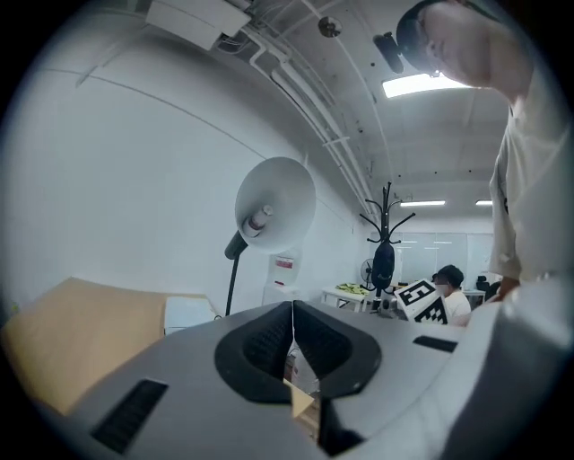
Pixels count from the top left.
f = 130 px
Depth of the spot at x=306, y=153 minus depth of the spot at x=378, y=298?
A) 1.21 m B) 2.06 m C) 3.51 m
Answer: A
Do you think the spot at x=225, y=289 or the spot at x=229, y=307 is closer to the camera?
A) the spot at x=225, y=289 B) the spot at x=229, y=307
Answer: B
Out of the spot at x=236, y=239 and the spot at x=309, y=274, which one is the farther away?
A) the spot at x=309, y=274 B) the spot at x=236, y=239
Answer: A
Tell me how far into the scene the spot at x=256, y=269 sits, measured from the camera.
A) 0.39 m B) 0.71 m C) 1.29 m
Answer: C
How far is the spot at x=229, y=307 to the spot at x=378, y=298?
A) 0.87 m B) 0.49 m
Answer: A
what is distance between the spot at x=306, y=153 and the spot at x=309, y=274
A) 1.89 m B) 3.66 m C) 7.09 m
Answer: A
Can you measure the spot at x=225, y=289 to the spot at x=236, y=239?
A) 1.57 m B) 0.97 m
Answer: B
